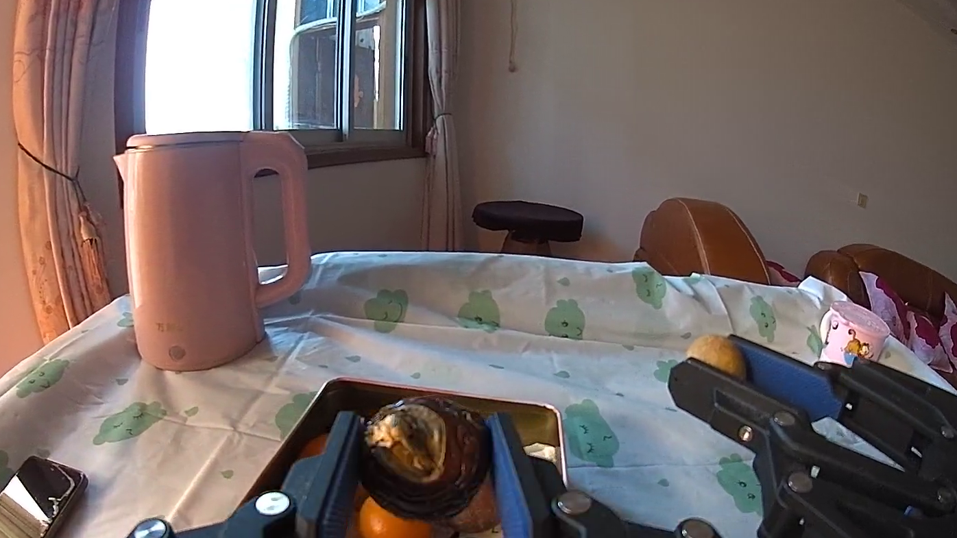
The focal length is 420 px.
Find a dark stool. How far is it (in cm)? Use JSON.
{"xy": [532, 225], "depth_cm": 200.7}
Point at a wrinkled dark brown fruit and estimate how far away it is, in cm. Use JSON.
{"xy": [426, 460], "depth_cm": 10.1}
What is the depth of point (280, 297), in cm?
39.7
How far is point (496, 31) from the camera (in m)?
2.14
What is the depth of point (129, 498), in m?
0.20
